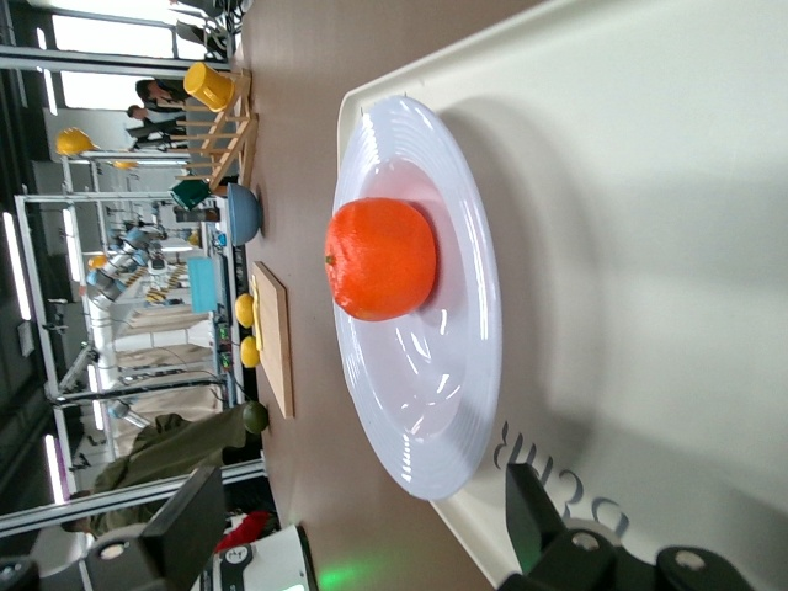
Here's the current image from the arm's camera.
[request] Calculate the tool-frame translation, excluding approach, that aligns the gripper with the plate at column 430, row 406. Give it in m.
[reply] Right by 0.033 metres, down by 0.025 metres.
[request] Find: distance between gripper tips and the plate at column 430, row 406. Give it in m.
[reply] About 0.139 metres.
